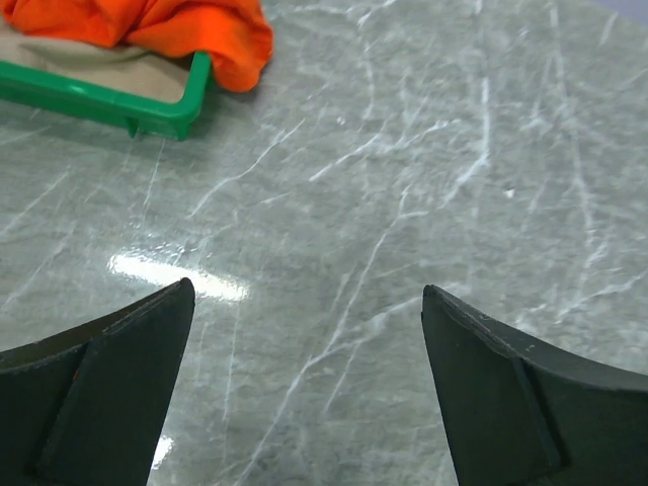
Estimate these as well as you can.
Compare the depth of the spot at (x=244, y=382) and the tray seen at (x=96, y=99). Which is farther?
The spot at (x=244, y=382) is further.
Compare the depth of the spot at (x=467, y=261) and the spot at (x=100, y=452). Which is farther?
The spot at (x=467, y=261) is further.
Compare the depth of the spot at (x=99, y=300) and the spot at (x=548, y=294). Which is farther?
The spot at (x=548, y=294) is further.
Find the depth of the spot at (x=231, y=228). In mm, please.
It's about 311mm away.
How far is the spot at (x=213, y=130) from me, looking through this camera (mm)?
The spot at (x=213, y=130) sits about 327mm away.
